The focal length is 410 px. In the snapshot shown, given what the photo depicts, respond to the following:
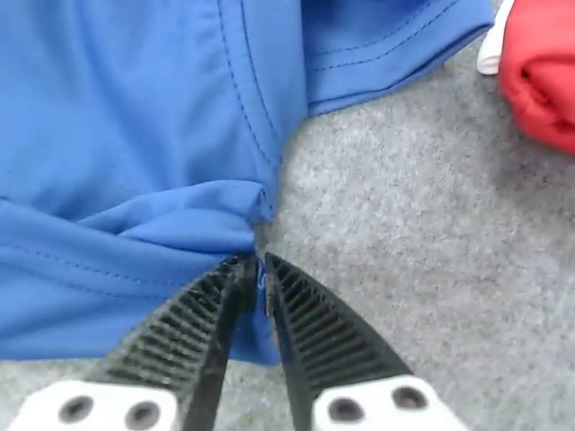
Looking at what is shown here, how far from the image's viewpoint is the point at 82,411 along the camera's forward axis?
2.85 inches

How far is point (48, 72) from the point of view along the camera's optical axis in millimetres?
124

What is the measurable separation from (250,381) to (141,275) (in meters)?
0.050

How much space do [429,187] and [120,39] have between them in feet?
0.366

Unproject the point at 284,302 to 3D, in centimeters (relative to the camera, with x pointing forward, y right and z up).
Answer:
(10.2, 0.0, -2.3)

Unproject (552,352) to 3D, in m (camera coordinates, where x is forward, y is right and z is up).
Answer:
(0.146, 0.097, -0.051)

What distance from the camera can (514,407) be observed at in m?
0.143

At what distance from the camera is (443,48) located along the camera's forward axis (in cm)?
11.9

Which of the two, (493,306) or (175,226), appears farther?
(493,306)

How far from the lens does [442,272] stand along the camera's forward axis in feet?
0.470

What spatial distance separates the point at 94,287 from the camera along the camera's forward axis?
11.7 cm

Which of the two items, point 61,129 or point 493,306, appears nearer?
point 61,129

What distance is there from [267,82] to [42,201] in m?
0.074

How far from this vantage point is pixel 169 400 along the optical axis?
0.234 feet

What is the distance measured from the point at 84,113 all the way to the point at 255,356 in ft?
0.296

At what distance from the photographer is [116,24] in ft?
0.403

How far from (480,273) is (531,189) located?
0.037m

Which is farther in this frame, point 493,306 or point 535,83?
point 493,306

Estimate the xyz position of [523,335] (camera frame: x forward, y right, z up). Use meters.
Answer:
(0.145, 0.085, -0.044)

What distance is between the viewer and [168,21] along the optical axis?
12.2 centimetres
